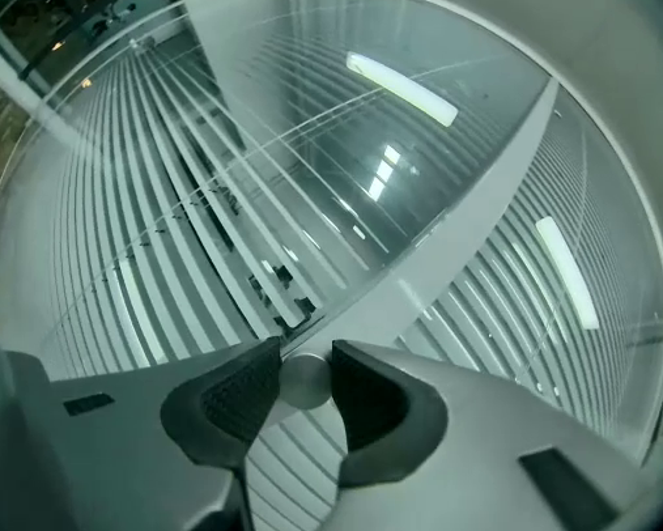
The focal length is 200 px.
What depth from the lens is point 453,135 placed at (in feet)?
0.57

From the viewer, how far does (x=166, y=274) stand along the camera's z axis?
0.13m

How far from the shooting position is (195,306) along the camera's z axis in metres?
0.13

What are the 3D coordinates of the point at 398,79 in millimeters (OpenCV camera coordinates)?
(98, -240, 191)

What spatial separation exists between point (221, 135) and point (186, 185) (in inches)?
2.64

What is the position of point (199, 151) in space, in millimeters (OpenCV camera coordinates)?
(-132, -114, 152)

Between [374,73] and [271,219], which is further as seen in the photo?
[374,73]

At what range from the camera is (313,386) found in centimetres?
10.2

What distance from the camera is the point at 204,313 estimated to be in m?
0.12

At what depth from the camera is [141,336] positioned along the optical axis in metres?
0.12

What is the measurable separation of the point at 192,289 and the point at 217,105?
0.22 meters

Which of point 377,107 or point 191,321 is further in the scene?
point 377,107

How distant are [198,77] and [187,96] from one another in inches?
2.21

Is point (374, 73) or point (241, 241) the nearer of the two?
point (241, 241)

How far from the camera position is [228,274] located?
0.432ft

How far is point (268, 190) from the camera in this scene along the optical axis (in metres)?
0.15

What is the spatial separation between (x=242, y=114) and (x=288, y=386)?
0.835 ft

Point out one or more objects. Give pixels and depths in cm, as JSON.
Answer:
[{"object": "small round metal knob", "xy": [304, 379], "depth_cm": 10.2}]
